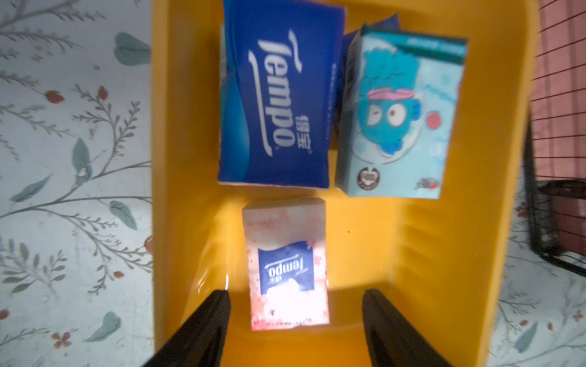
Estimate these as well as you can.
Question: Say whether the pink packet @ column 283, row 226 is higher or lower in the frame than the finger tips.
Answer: Higher

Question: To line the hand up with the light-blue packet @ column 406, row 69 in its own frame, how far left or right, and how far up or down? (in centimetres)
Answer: Right by 5.0 cm and up by 8.9 cm

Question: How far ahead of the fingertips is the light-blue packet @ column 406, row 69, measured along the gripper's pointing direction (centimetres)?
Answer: 4.0 cm

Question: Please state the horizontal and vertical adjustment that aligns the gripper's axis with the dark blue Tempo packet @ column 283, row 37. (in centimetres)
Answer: Left by 0.4 cm and up by 10.0 cm

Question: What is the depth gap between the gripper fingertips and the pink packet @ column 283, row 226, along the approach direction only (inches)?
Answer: 1.4 in

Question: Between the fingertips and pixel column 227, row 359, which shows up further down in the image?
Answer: Pixel column 227, row 359

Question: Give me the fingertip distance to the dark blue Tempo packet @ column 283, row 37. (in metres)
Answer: 0.106 m

